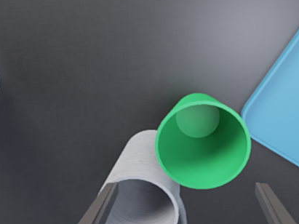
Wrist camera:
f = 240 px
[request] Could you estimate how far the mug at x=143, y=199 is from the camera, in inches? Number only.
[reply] 11.9
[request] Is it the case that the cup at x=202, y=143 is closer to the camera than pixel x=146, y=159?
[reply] no
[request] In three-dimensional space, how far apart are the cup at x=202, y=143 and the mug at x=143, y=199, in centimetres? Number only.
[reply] 10.3
